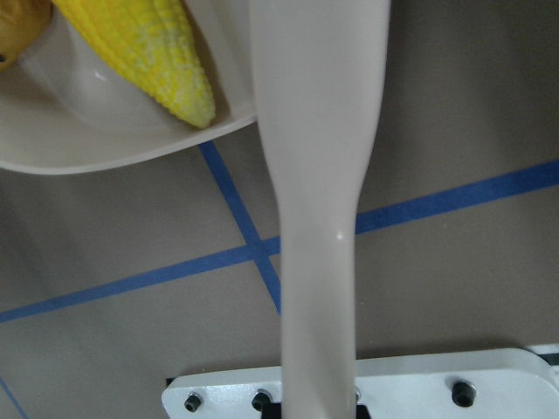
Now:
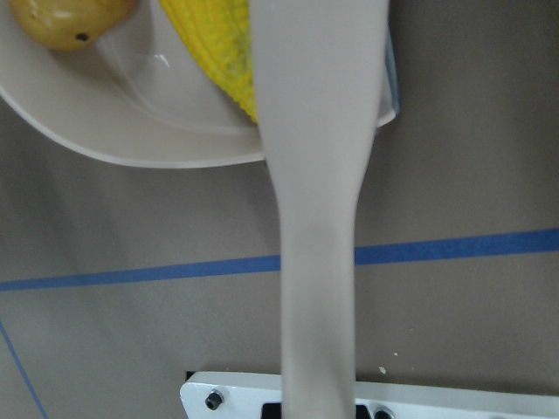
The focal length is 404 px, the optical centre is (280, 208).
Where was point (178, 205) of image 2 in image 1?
[131, 214]
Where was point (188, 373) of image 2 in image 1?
[168, 380]
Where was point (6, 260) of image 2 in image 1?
out of view
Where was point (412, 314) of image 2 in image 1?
[362, 288]
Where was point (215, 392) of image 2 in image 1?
[193, 394]
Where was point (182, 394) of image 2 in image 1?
[163, 402]
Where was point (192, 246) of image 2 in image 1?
[151, 253]
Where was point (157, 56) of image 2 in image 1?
[85, 71]
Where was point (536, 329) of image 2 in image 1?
[476, 285]
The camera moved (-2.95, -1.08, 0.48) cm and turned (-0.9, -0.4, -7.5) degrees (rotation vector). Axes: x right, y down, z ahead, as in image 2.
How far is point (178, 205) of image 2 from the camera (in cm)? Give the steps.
Same point in image 1: (131, 214)
Lens distortion: small
Without the rotation = (131, 214) rotated by (0.9, 0.4, 7.5) degrees = (135, 188)
Parallax in x = 135 - 178 = -43 px
Pixels from centre = 135 - 280 = -145 px
Depth = (focal length * move right - pixels from centre * move ahead) / parallax = (404 * (-2.95) - (-145) * 0.48) / (-43) = (-1191.8 - (-69.6)) / (-43) = -1122.2 / (-43) = 26.1 cm
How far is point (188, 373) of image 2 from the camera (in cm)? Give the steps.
Same point in image 1: (168, 380)
Lens distortion: small
Without the rotation = (168, 380) rotated by (0.9, 0.4, 7.5) degrees = (151, 356)
Parallax in x = 151 - 188 = -37 px
Pixels from centre = 151 - 280 = -129 px
Depth = (focal length * move right - pixels from centre * move ahead) / parallax = (404 * (-2.95) - (-129) * 0.48) / (-37) = (-1191.8 - (-61.92)) / (-37) = -1129.88 / (-37) = 30.5 cm
